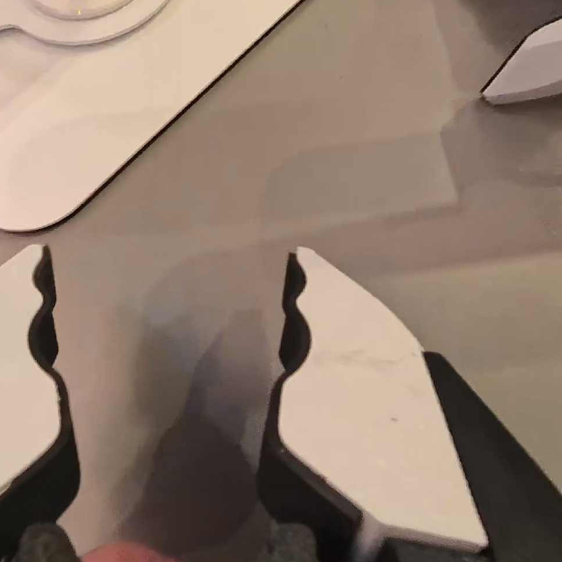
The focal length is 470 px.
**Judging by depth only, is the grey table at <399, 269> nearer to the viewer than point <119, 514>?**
No.

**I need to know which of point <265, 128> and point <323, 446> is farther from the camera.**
Point <265, 128>.

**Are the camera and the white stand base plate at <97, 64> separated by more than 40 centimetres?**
No.

